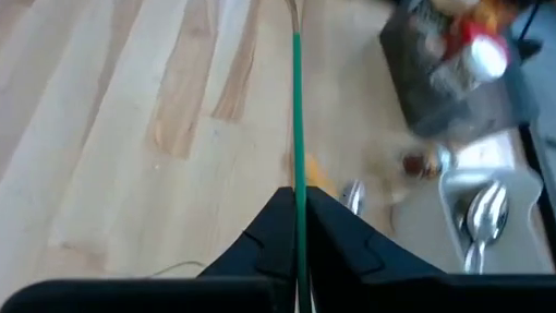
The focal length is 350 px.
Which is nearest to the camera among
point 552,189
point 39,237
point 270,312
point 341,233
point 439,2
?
point 270,312

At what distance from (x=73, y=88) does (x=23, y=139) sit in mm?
60

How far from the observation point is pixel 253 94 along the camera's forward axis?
38.1 centimetres

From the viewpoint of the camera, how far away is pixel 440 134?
436 millimetres

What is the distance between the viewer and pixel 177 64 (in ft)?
1.186

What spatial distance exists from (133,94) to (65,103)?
0.187 ft

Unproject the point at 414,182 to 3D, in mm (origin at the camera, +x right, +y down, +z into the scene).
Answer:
(157, 30, 411)

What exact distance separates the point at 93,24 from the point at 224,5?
0.486ft

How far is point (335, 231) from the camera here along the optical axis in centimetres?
7.6

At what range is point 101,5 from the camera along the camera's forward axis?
357mm

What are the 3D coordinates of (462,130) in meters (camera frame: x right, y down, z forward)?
(0.223, -0.032, 0.431)

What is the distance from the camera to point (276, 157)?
0.360 m

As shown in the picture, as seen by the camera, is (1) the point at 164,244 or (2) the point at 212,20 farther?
(2) the point at 212,20

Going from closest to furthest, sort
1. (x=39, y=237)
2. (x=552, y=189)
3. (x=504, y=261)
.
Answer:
(x=39, y=237)
(x=504, y=261)
(x=552, y=189)

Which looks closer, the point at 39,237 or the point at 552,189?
the point at 39,237

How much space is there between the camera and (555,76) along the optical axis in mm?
2342

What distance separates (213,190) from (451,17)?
0.344m

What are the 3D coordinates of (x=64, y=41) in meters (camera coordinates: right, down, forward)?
(-0.201, -0.108, 0.327)

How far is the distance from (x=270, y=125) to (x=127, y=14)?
7.49 inches

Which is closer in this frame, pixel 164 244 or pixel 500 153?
pixel 164 244

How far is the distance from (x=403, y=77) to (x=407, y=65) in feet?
0.050

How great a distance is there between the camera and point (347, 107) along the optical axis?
42.2cm

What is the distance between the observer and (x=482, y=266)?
0.388 metres
